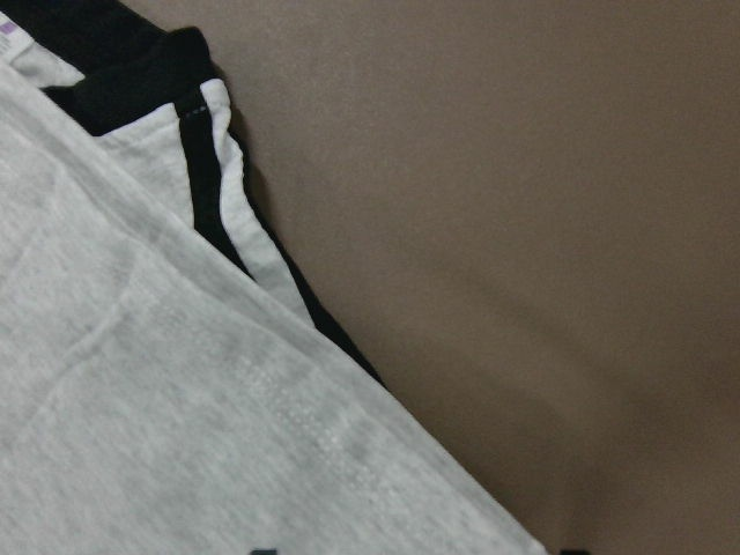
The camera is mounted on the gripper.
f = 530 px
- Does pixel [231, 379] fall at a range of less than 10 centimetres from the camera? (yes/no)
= No
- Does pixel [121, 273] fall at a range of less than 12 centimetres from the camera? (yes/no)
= No
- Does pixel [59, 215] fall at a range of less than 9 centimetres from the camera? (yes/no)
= No
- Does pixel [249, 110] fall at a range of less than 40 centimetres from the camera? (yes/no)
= Yes
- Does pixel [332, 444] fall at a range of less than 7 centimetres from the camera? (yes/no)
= No
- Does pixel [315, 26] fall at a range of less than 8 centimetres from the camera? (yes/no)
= No
